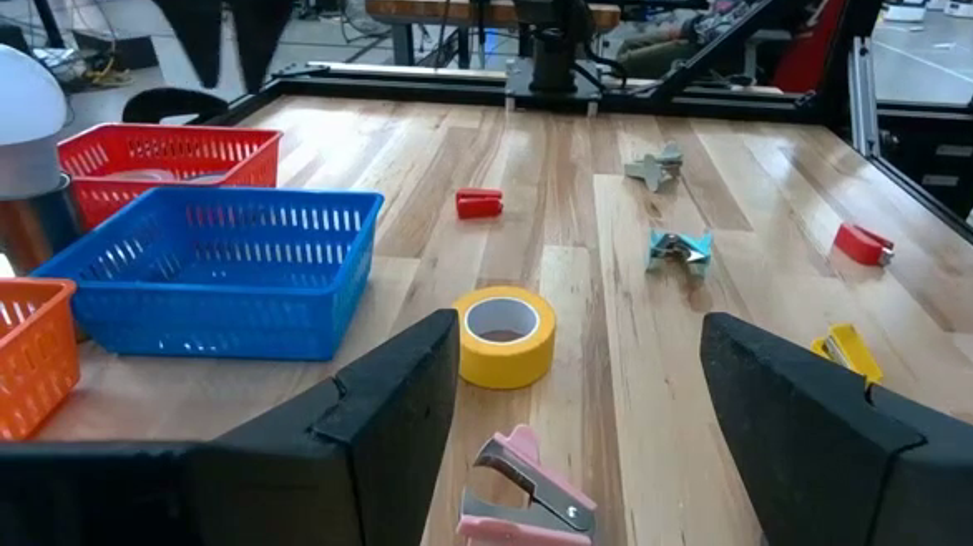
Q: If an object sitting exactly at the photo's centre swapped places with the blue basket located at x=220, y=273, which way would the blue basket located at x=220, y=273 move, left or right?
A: Right.
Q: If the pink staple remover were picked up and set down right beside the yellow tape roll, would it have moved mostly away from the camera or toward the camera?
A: Away from the camera.
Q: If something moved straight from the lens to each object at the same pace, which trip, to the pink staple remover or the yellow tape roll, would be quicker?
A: The pink staple remover.
